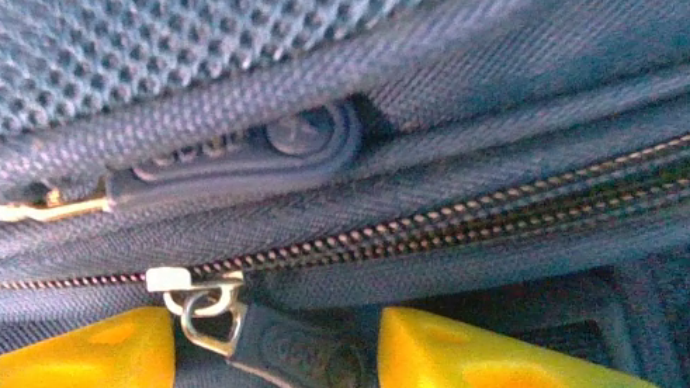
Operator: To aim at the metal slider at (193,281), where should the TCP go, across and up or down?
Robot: 0.013 meters left / 0.014 meters up
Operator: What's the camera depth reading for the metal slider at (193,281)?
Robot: 0.085 meters
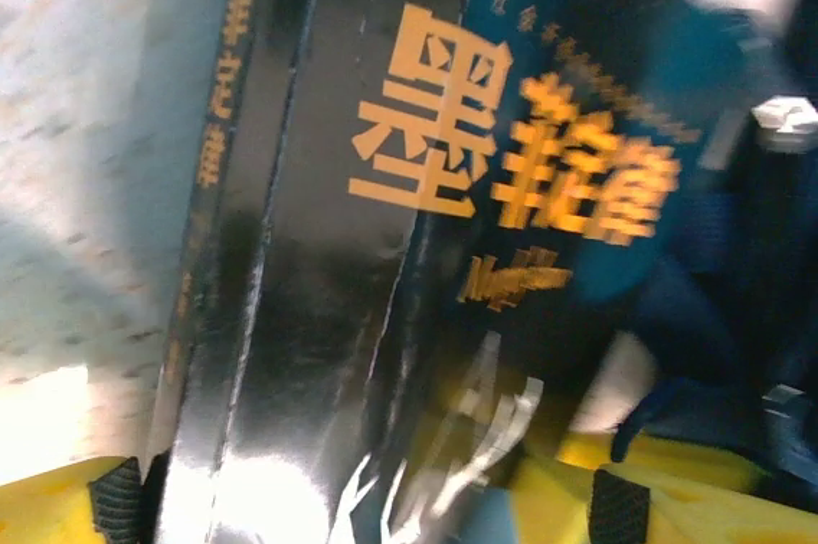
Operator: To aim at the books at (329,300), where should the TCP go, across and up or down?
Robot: 0.006 meters left / 0.031 meters up
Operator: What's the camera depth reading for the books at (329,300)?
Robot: 0.087 meters
